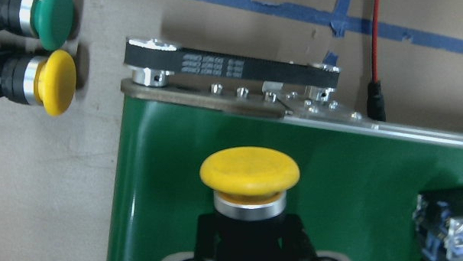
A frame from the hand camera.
**How far does the camera sit from the yellow button at (248,170)?**
approx. 139 mm

